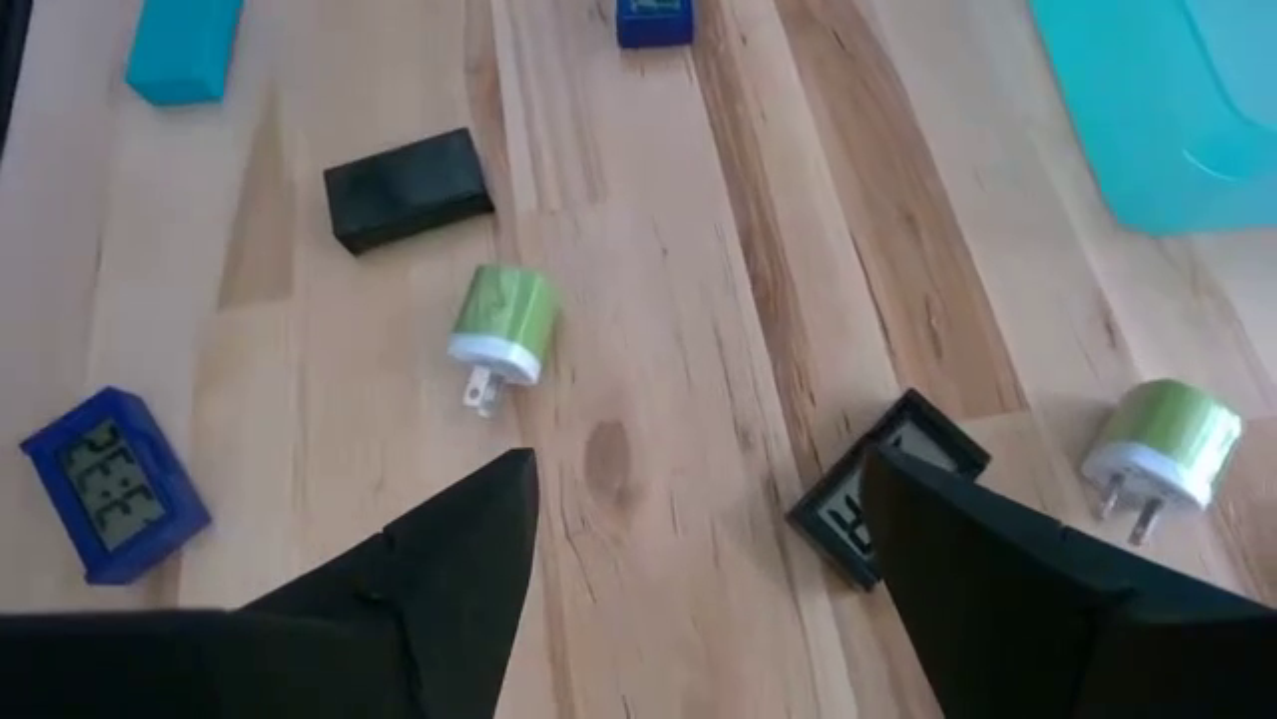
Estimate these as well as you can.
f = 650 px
### Do you know how wide the black block is (cm)? Roughly is fine.
around 4 centimetres

### What's the grasp width for the green-and-white plug (cm)? Roughly is fine.
around 3 centimetres

### What's the depth of the black clock at (841,516) in this frame (cm)? Roughly is fine.
around 21 centimetres

### In terms of depth, which comes first from the camera: the green-and-white plug or the black block?
the green-and-white plug

### distance the black block at (410,188) and the green-and-white plug at (499,318)
Give it in cm. Roughly is fine.
around 8 centimetres

### From where this photo was taken, how far away is the blue clock at (110,486) (cm)? Roughly is fine.
around 22 centimetres

